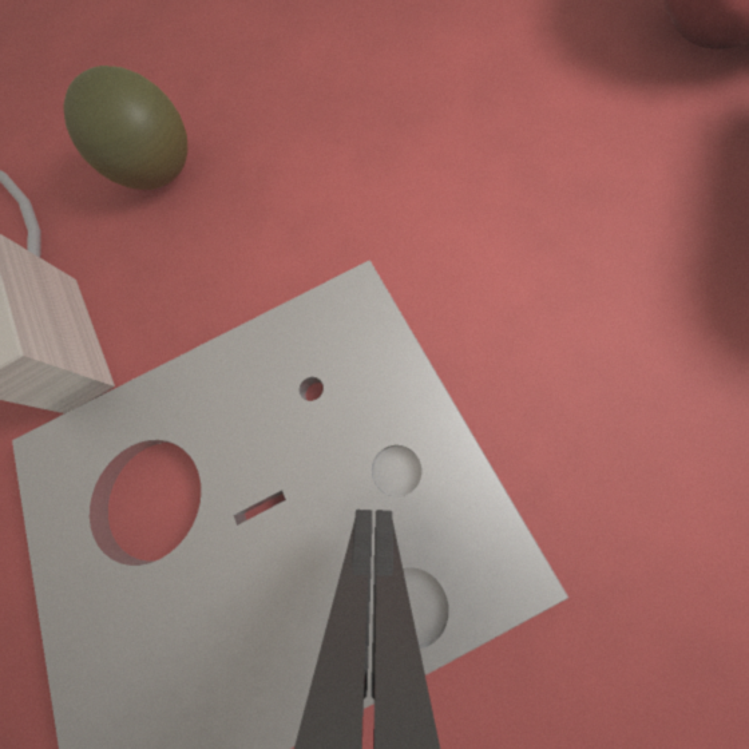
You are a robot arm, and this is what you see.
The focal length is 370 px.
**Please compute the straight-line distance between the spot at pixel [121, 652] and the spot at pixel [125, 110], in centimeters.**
~24 cm.

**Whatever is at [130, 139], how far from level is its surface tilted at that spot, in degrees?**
~64°.

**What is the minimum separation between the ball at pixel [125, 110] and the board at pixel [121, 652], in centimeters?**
~10 cm.

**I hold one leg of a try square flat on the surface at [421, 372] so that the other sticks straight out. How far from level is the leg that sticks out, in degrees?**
~90°.

